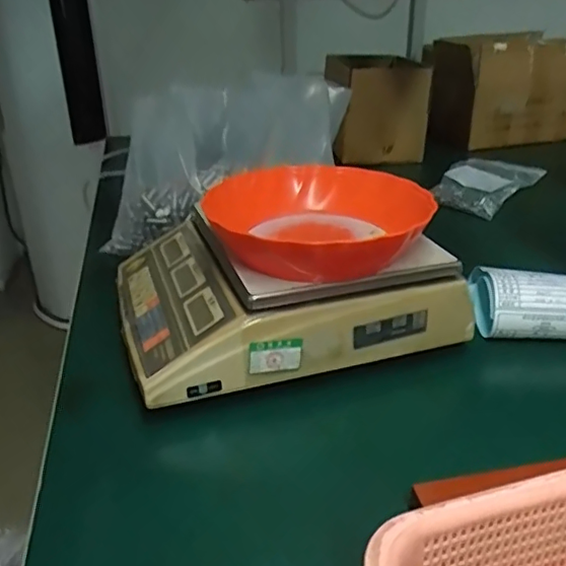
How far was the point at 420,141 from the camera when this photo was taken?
1.24m

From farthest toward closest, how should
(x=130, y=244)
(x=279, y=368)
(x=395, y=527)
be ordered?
(x=130, y=244)
(x=279, y=368)
(x=395, y=527)

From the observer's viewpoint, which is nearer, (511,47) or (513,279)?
(513,279)

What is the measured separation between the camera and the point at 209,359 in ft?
1.59

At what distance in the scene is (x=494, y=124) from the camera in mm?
1322

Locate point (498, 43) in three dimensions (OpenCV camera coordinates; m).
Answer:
(0.468, -0.521, 1.256)

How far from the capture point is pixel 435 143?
1339mm

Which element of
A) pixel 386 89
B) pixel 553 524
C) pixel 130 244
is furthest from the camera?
pixel 386 89

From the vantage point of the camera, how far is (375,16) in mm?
1356

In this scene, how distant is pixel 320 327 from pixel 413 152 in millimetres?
845

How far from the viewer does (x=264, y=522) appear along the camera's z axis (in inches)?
18.15

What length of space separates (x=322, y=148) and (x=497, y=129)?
668 mm

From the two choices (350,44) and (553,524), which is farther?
(350,44)

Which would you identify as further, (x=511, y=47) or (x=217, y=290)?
(x=511, y=47)

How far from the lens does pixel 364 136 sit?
1.22 meters

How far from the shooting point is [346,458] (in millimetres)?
524

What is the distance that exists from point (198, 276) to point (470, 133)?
3.137ft

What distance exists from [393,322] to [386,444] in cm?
11.4

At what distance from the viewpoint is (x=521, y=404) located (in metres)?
0.60

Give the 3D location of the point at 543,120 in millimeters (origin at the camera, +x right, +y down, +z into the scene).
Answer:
(611, -382, 1358)

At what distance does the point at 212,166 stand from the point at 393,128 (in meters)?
0.50

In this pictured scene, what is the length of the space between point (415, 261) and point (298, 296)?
0.393 ft

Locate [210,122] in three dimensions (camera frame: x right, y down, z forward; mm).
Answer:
(-106, -234, 843)
